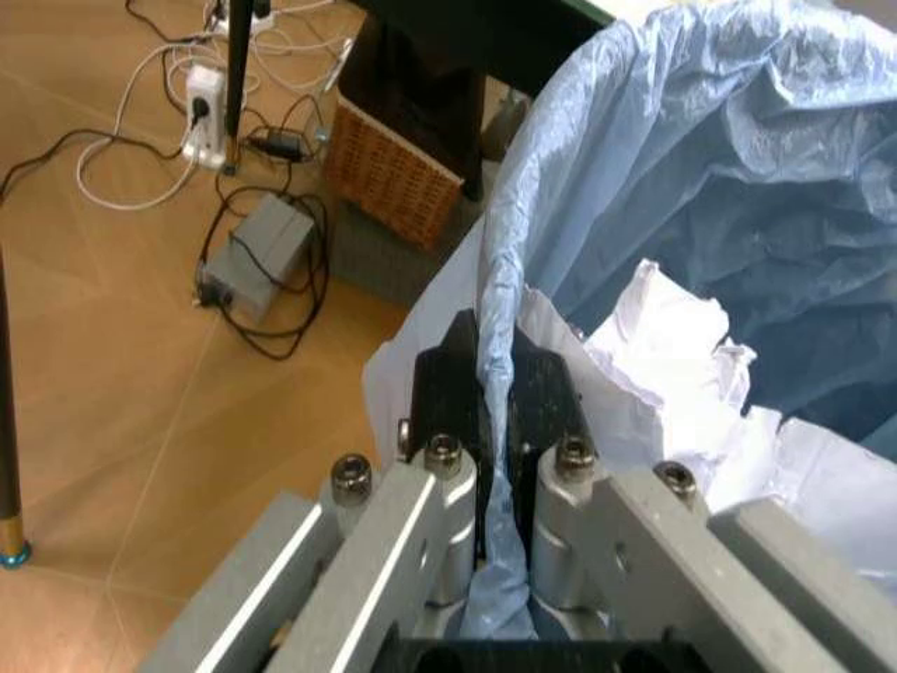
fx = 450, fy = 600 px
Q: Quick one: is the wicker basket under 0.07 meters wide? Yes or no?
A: No
